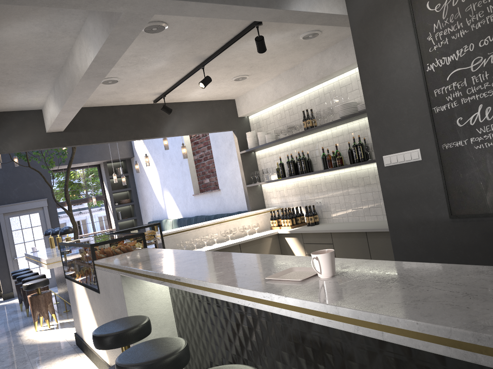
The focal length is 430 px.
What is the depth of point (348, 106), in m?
5.082
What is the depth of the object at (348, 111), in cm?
510.4
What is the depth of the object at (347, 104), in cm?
510.4
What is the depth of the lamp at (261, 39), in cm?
384.8
